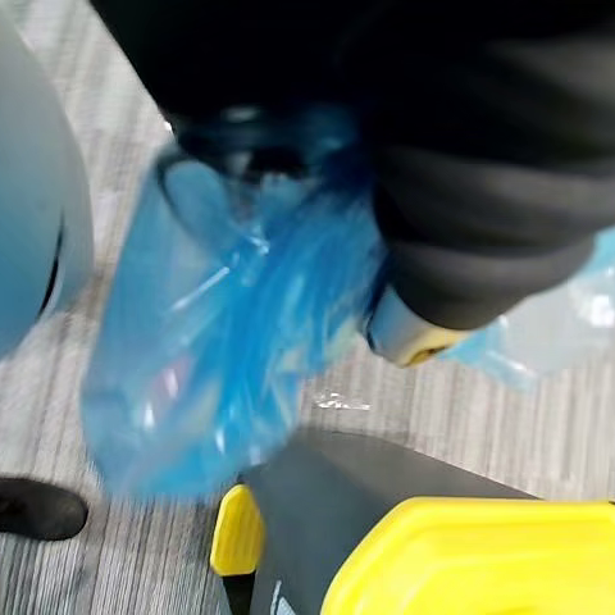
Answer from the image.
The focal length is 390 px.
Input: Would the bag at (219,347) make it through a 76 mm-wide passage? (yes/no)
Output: Yes.
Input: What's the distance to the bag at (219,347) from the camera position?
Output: About 9.8 cm.
